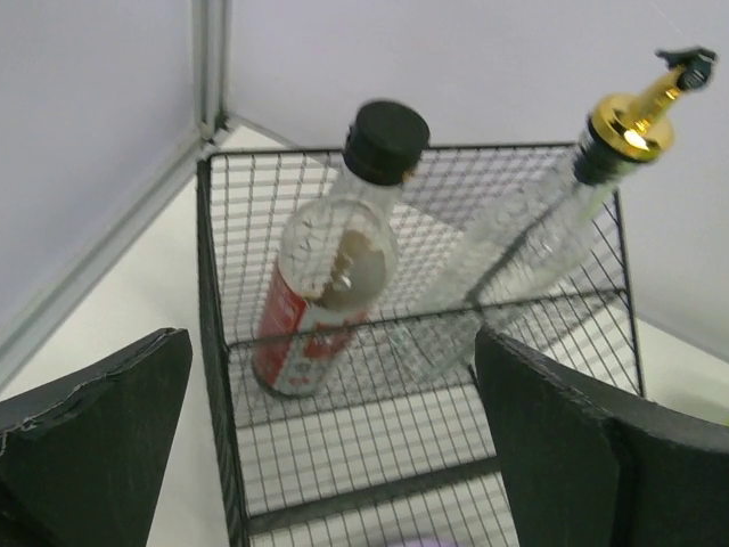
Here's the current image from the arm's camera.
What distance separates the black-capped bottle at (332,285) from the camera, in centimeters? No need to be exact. 25
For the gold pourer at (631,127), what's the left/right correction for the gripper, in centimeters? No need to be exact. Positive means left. -13
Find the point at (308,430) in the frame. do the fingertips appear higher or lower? higher
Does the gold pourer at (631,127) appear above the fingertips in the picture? yep
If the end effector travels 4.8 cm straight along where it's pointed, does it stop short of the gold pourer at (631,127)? yep
